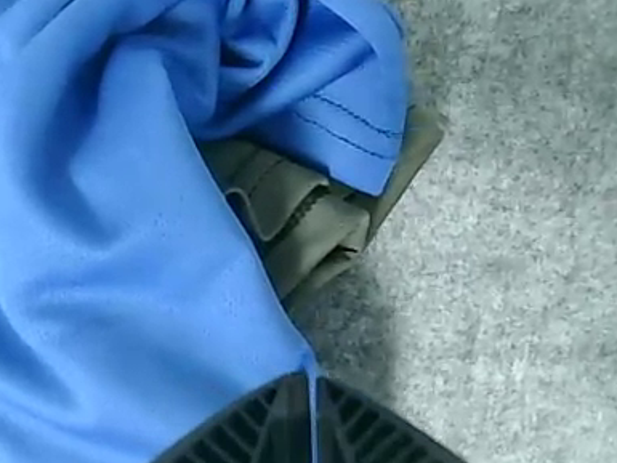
**For this image, determine the depth of the spot at pixel <234, 260>.
A) 35.0 centimeters B) 16.8 centimeters C) 72.9 centimeters**
B)

**need distance the spot at pixel <537, 252> to the spot at pixel <588, 50>
A) 13.1 centimeters B) 2.9 centimeters C) 6.1 centimeters D) 27.9 centimeters**
C)

**what depth is the spot at pixel <537, 252> at
A) 13.6 centimeters B) 22.1 centimeters C) 36.0 centimeters**
B)

**What is the distance between the spot at pixel <84, 245> and the spot at pixel <234, 20>, measured point to point?
A) 14.4 centimeters B) 6.9 centimeters C) 9.9 centimeters**
B)

**As seen in the photo, which lies farther from the camera: the spot at pixel <234, 20> or the spot at pixel <588, 50>?
A) the spot at pixel <588, 50> B) the spot at pixel <234, 20>**
A)

